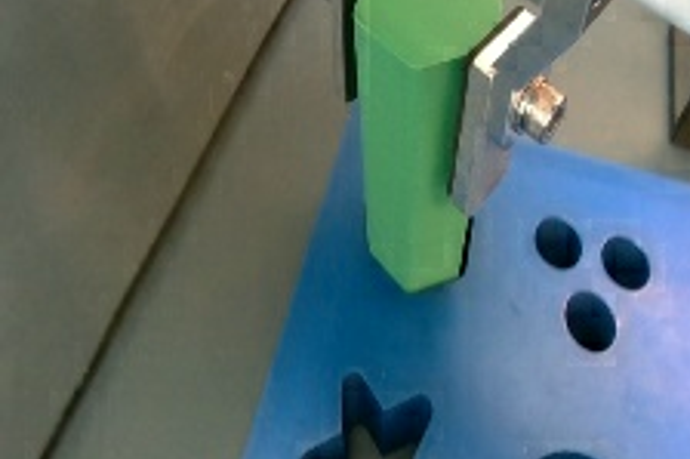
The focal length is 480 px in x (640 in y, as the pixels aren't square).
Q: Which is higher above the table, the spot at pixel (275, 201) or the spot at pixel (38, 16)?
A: the spot at pixel (38, 16)
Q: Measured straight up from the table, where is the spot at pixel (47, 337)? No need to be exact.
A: 20 mm
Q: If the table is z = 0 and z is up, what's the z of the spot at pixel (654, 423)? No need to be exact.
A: 49 mm
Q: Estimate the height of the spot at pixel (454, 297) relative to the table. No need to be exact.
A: 48 mm
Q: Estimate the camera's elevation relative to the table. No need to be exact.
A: 213 mm
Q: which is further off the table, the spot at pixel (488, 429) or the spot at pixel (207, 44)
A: the spot at pixel (488, 429)
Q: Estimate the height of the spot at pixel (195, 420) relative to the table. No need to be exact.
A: 0 mm
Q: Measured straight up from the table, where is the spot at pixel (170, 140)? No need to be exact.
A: 17 mm
